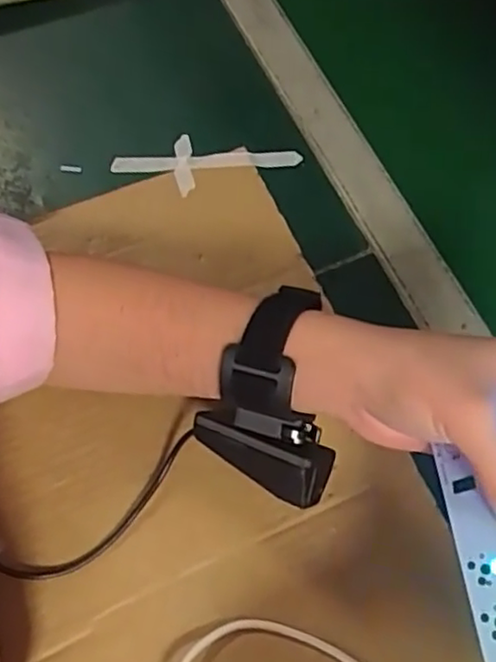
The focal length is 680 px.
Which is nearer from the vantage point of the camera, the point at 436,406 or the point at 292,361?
the point at 436,406

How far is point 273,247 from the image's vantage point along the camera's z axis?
1.475ft

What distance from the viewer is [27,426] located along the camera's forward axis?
0.401 m

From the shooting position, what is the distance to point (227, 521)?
1.272 ft

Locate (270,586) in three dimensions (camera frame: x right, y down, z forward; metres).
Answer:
(0.012, 0.138, 0.378)

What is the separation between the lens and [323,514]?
1.298 ft

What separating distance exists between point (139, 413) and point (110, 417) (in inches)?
0.70

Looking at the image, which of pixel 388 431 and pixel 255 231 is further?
pixel 255 231

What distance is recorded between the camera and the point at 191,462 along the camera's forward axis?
396mm

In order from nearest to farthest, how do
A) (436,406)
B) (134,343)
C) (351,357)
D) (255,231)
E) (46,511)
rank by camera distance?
1. (436,406)
2. (351,357)
3. (134,343)
4. (46,511)
5. (255,231)

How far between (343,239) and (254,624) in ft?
0.803

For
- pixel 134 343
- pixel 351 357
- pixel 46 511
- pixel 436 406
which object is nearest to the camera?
pixel 436 406

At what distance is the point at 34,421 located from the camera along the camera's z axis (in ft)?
1.320

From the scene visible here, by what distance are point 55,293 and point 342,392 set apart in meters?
0.151

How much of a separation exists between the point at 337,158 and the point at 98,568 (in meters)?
0.314

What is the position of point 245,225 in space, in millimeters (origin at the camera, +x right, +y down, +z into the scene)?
(-1, -72, 457)

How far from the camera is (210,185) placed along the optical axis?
0.465 metres

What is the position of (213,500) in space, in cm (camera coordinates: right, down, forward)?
(-2.0, 9.6, 39.1)

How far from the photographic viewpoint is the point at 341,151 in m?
0.488

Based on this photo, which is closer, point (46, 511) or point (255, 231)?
point (46, 511)

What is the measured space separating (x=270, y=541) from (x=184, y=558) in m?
0.049

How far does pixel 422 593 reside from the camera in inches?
14.90

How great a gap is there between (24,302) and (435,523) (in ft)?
0.845
